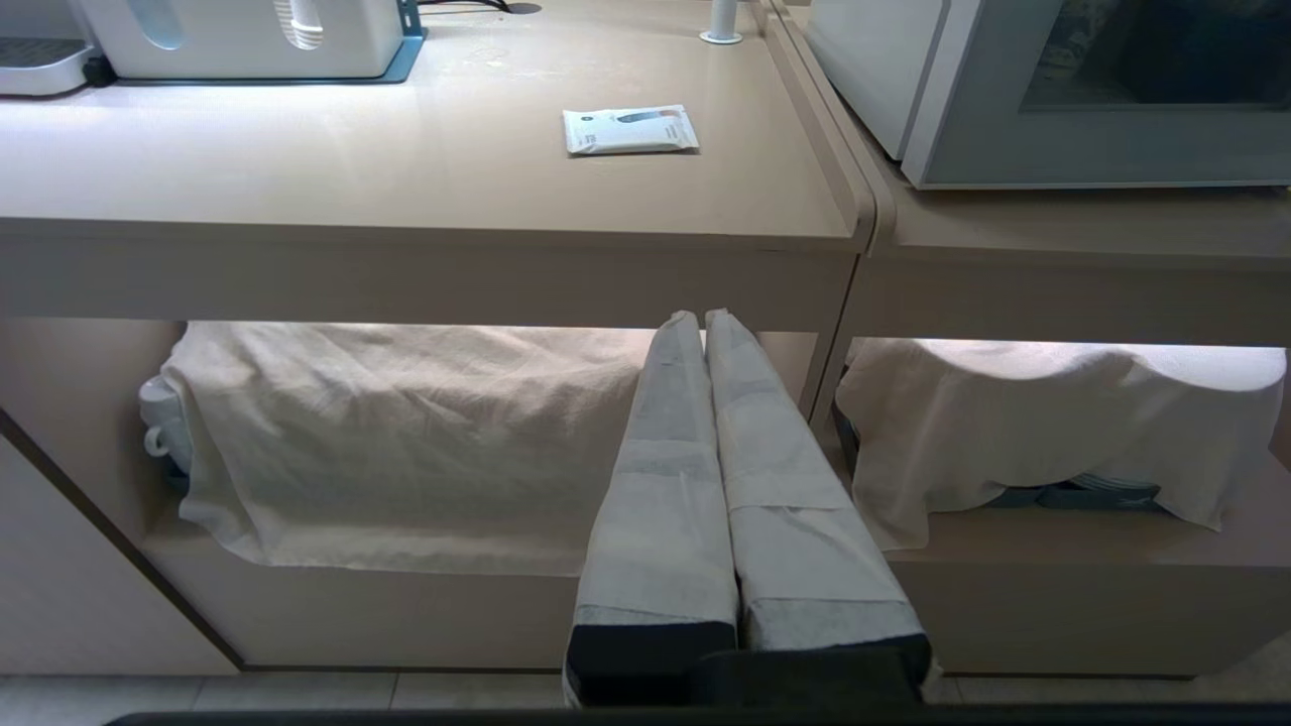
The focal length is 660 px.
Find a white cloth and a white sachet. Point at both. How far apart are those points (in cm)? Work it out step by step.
White cloth: at (405, 445), depth ~ 85.2 cm
White sachet: at (616, 129), depth ~ 64.7 cm
Difference in the image plane ~ 43.6 cm
Depth difference = 85.2 - 64.7 = 20.5 cm
Total distance = sqrt(difference in the image plane**2 + depth difference**2) = sqrt(43.6**2 + 20.5**2) = 48.2 cm
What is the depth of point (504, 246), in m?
0.53
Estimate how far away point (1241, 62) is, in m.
0.57
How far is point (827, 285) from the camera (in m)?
0.56
